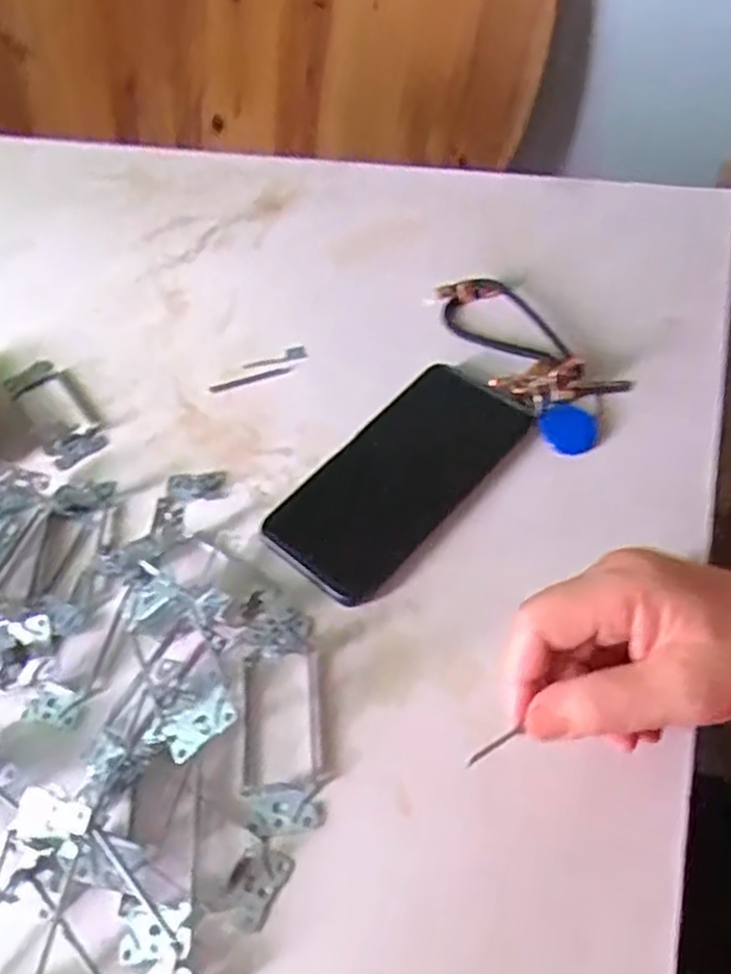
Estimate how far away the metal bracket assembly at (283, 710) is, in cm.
37.0
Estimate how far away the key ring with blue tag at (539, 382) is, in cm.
49.0
